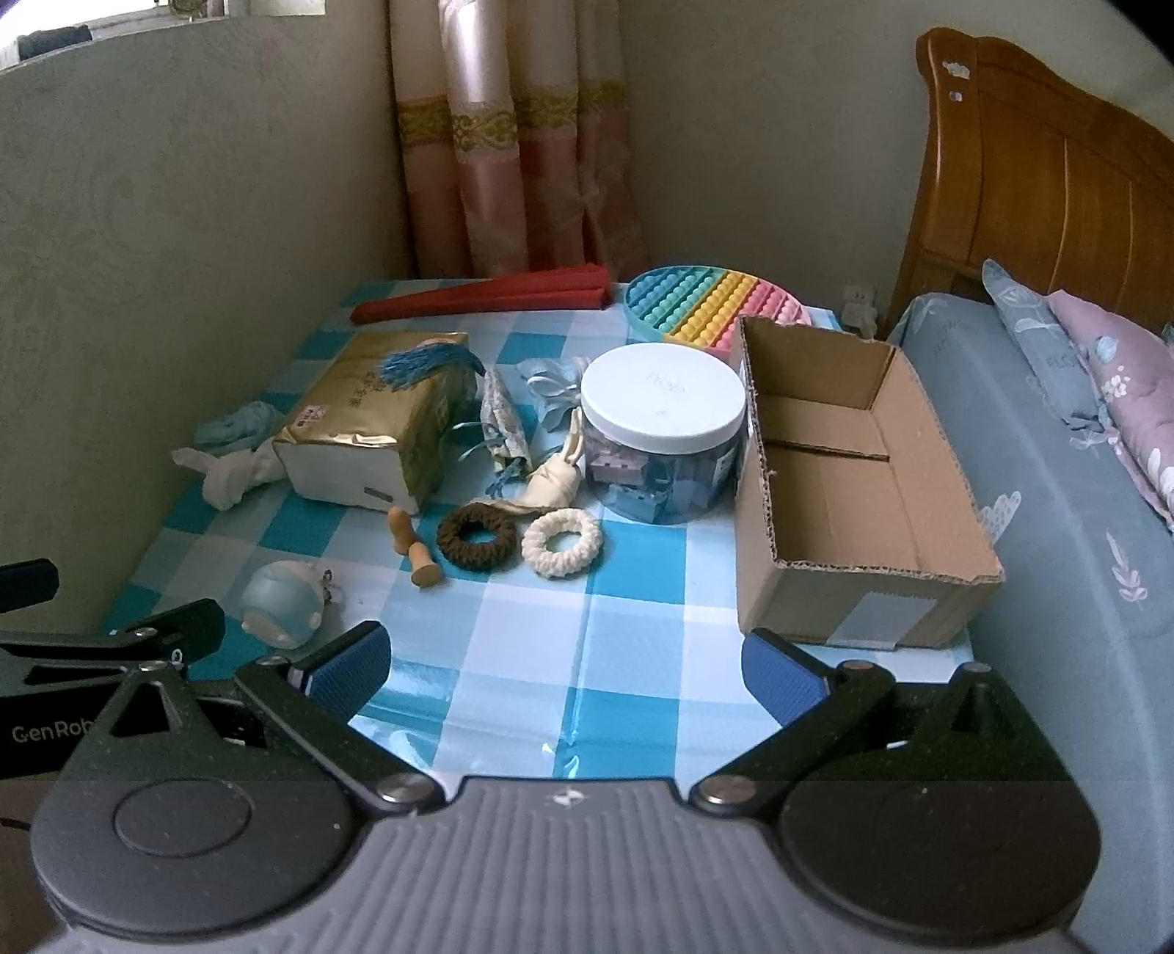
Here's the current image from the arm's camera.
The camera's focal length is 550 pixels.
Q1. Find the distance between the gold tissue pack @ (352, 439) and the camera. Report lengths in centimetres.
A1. 30.6 cm, roughly.

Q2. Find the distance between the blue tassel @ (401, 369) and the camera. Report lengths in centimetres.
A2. 34.4 cm, roughly.

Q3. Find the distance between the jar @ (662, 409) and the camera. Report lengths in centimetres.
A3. 30.1 cm, roughly.

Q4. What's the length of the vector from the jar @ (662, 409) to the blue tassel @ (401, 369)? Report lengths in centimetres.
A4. My estimate is 17.2 cm.

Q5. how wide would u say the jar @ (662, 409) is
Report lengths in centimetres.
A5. About 8.9 cm, judging by the image.

